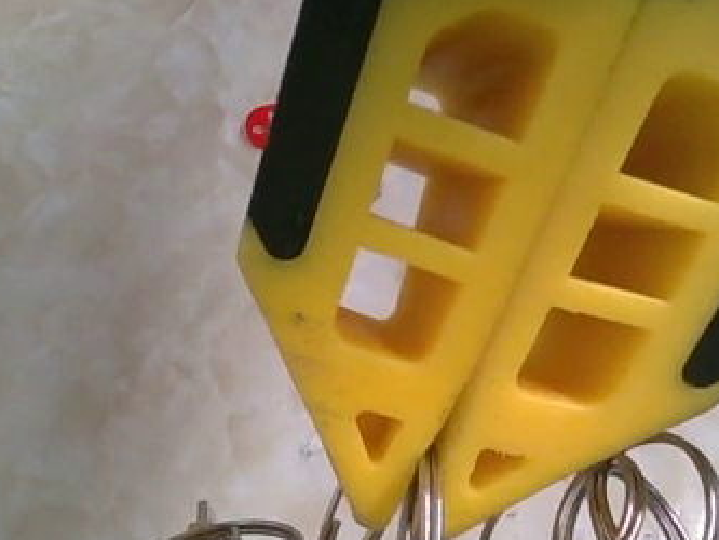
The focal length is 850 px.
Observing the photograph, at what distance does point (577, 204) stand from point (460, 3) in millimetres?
20

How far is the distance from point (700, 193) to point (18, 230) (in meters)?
0.310

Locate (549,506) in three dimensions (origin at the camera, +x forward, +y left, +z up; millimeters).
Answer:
(273, -62, -78)

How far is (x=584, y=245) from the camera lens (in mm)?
77

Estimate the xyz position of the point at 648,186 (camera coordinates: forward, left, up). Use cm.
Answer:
(7.5, -2.6, 0.7)

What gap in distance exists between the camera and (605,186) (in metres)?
0.075

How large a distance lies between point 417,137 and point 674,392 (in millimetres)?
37

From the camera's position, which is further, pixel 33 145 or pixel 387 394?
pixel 33 145

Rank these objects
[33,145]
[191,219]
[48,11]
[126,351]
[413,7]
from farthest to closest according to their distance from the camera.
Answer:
[48,11] > [33,145] > [191,219] > [126,351] > [413,7]

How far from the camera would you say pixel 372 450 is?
89 millimetres

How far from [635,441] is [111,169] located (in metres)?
0.310

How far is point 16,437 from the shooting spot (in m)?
0.287

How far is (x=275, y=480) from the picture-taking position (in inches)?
10.96

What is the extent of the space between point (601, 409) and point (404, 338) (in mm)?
21

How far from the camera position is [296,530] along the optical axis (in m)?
0.267

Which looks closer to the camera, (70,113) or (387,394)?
(387,394)

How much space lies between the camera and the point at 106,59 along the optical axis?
40.2cm

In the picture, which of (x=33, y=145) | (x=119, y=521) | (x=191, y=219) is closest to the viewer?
(x=119, y=521)

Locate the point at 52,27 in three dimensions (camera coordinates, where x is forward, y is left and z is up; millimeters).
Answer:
(415, 145, 115)

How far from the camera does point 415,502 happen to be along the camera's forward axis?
9.2 cm

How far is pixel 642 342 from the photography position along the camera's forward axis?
82 millimetres

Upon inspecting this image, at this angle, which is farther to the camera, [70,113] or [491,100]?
[70,113]

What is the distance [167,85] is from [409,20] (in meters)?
0.341
